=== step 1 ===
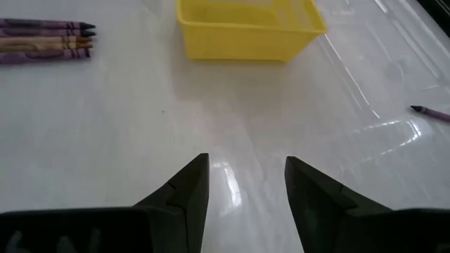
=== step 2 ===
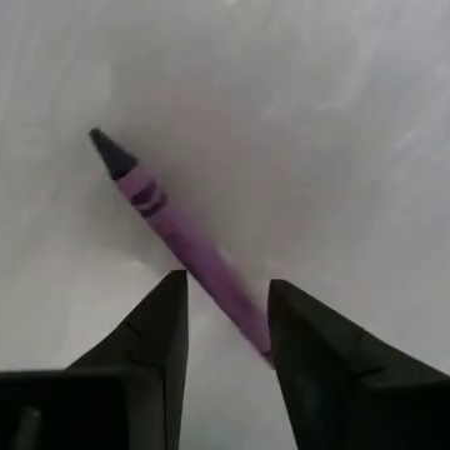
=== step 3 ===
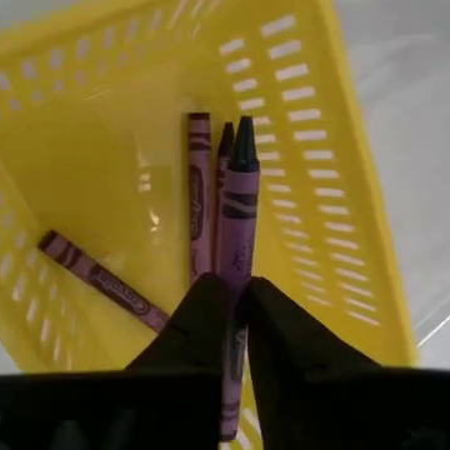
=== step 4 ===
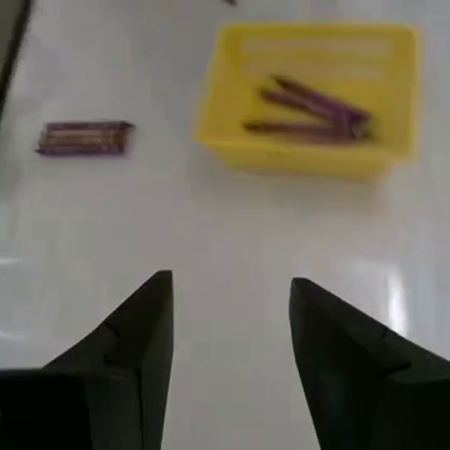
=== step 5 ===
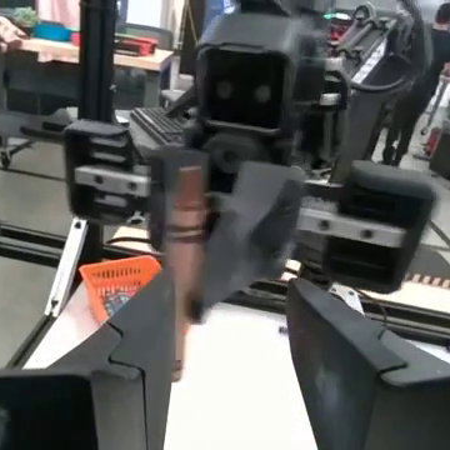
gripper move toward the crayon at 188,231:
0.6 inches to the left, 0.1 inches up, 1.7 inches forward
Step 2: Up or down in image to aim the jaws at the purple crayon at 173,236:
Up
